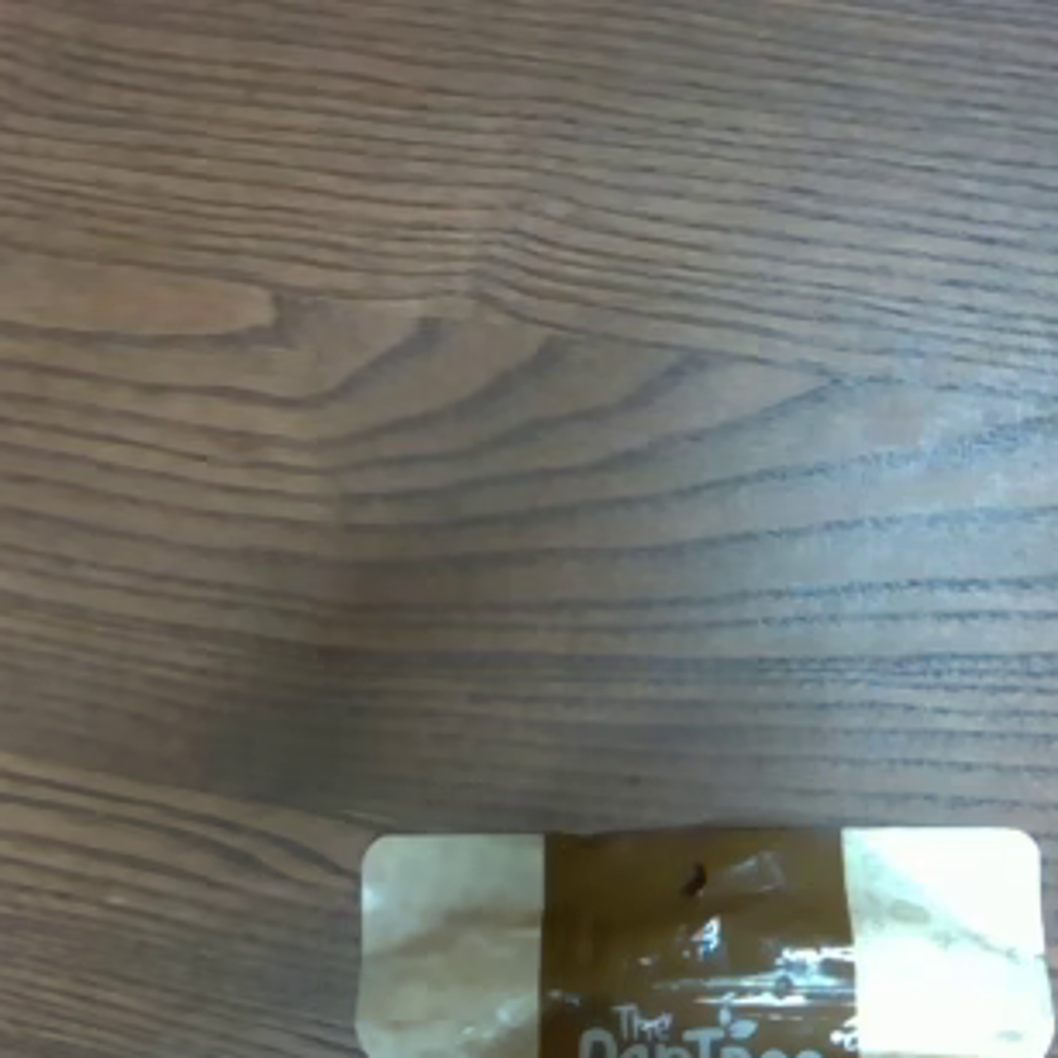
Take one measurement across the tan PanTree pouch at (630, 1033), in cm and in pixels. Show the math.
True size ≈ 15.5 cm
Edge pixels: (360, 1033), (1049, 1033)
Size in the image = 1049 − 360 = 689 px
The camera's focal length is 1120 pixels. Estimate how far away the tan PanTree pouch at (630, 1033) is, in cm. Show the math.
Distance from the camera = focal length × true size ÷ size in the image = 1120 × 15.5 ÷ 689 = 25.2 cm
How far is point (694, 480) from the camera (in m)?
0.258
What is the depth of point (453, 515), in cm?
26.5
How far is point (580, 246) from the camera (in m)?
0.258
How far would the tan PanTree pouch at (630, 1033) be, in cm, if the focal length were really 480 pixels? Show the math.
Distance from the camera = focal length × true size ÷ size in the image = 480 × 15.5 ÷ 689 = 10.8 cm
